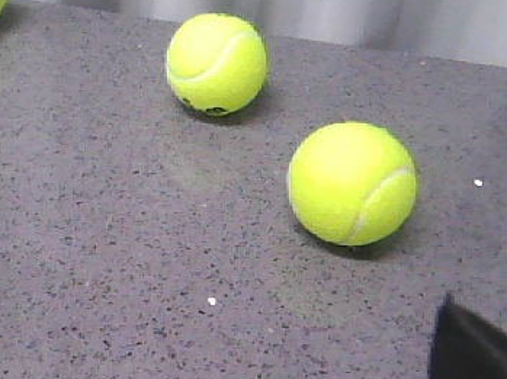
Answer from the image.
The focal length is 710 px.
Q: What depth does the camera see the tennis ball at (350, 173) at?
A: 35.9 cm
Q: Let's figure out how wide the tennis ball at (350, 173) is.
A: 6.4 cm
